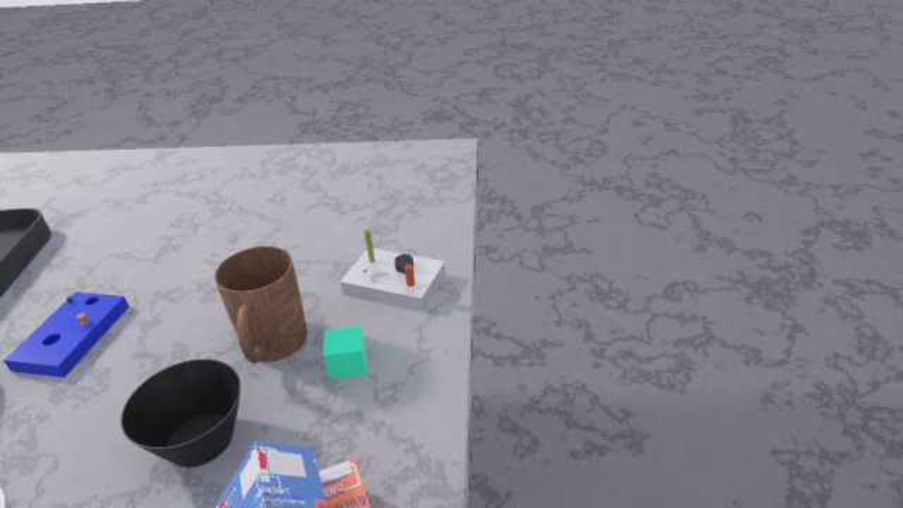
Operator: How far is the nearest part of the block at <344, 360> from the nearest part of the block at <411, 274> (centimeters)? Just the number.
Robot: 7.0
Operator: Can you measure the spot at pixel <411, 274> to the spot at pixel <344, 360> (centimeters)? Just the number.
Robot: 12.8
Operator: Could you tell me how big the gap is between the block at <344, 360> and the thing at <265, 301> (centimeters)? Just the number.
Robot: 3.2
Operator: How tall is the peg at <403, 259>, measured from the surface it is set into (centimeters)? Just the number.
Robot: 1.2
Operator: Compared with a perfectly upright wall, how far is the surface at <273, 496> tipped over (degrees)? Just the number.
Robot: 52
